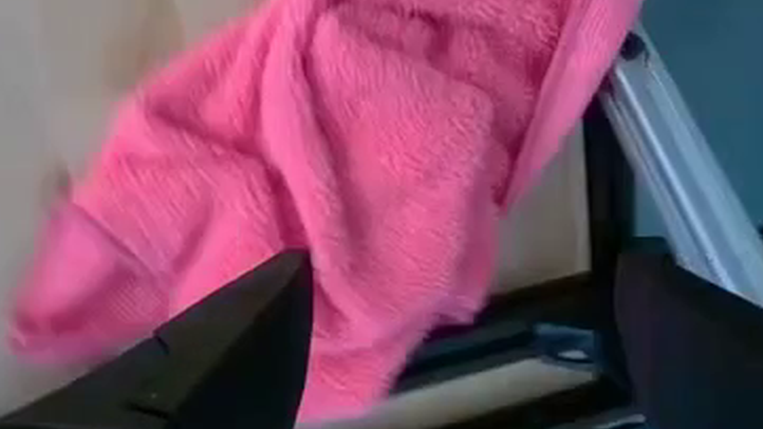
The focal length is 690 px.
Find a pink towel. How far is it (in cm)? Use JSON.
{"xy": [347, 132], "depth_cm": 21.7}
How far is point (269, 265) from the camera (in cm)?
9.9
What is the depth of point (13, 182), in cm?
22.2
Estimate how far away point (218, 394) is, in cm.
6.6
